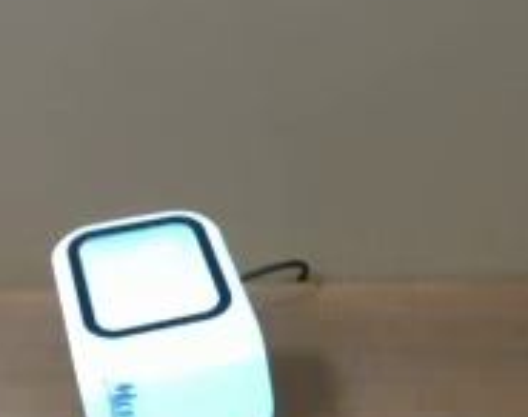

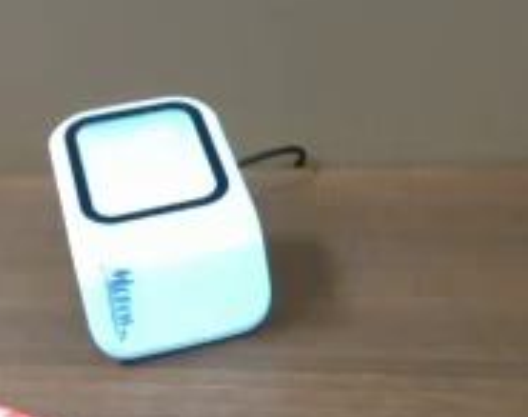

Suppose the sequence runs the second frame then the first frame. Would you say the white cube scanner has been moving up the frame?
no
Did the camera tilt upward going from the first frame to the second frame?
no
